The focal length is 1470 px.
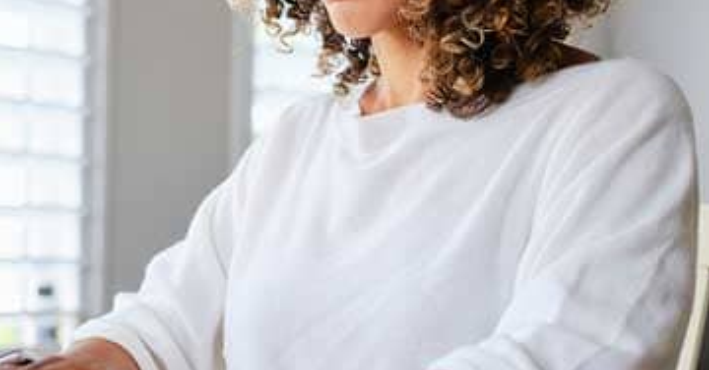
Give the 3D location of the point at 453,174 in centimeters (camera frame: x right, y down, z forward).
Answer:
(9, -1, 135)

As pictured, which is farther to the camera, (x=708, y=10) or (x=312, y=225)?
(x=708, y=10)

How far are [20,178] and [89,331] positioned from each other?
174cm

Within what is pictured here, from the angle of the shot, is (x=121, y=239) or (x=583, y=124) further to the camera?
(x=121, y=239)

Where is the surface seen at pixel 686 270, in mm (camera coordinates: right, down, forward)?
(247, 64, 1126)

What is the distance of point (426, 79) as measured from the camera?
1412 mm

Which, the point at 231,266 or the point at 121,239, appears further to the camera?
the point at 121,239

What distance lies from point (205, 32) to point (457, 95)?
2.35m

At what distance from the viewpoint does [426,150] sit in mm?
1390

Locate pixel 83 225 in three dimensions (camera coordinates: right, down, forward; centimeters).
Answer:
(-61, 9, 327)

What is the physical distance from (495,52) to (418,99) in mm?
116

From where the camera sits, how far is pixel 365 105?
1.54 m

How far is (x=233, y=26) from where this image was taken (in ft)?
12.3

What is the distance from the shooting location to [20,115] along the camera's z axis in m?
3.02

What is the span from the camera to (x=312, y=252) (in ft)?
4.60

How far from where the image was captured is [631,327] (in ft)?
3.51

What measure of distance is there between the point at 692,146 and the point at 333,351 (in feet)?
1.20

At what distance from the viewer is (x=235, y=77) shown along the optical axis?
12.4 feet

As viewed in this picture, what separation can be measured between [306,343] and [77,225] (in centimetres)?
198

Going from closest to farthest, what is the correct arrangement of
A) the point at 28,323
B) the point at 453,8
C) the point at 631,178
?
1. the point at 631,178
2. the point at 453,8
3. the point at 28,323

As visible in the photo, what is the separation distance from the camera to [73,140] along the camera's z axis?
3.22m

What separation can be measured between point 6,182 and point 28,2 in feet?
1.24

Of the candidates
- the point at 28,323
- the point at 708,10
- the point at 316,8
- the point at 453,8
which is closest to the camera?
the point at 453,8
